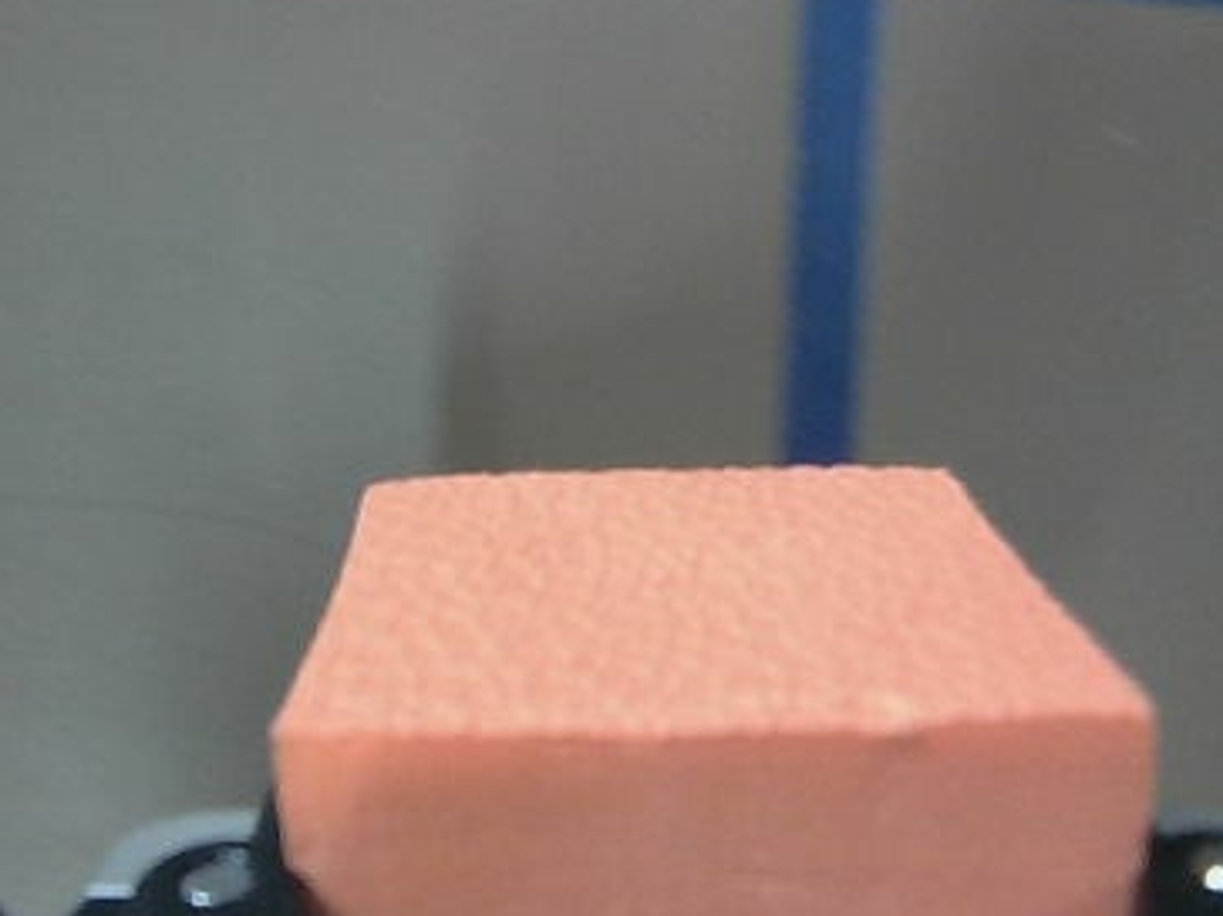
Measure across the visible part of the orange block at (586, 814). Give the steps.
Actual span ≈ 5.9 cm
Endpoints: (281, 814), (1150, 814)
Span in the image = 1150 - 281 = 869 px
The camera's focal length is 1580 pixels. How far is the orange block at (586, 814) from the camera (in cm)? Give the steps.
Depth = focal length · actual span / span in the image = 1580 · 5.9 / 869 = 10.7 cm
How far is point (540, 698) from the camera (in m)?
0.11
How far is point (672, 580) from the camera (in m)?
0.13
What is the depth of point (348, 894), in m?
0.11
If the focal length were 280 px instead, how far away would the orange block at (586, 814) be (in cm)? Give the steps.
Depth = focal length · actual span / span in the image = 280 · 5.9 / 869 = 1.9 cm
